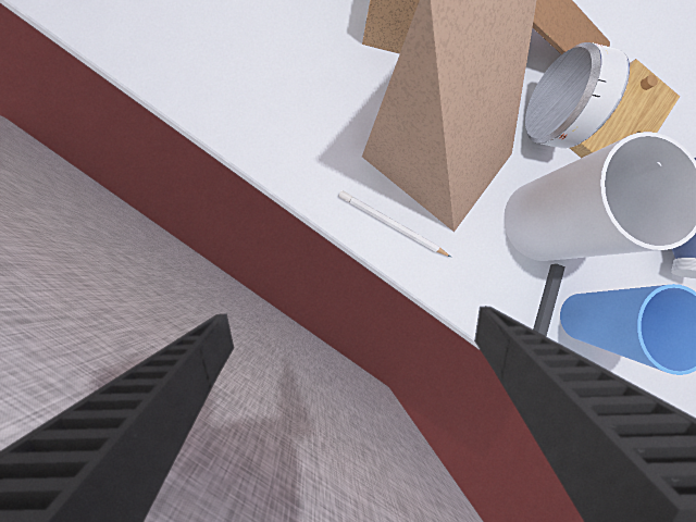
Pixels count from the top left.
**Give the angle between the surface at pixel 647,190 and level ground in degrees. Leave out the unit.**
90

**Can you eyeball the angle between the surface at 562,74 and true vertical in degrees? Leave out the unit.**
0

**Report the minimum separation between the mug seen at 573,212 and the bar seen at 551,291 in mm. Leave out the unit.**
4

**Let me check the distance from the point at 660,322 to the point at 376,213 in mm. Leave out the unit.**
276

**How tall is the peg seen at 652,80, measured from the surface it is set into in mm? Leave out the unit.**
7

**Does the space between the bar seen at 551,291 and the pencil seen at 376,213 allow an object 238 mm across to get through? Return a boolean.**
False

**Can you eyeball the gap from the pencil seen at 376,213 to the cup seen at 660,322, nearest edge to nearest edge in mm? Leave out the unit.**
132

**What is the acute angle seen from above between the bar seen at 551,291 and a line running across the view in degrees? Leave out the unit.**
70

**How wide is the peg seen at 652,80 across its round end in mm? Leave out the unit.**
13

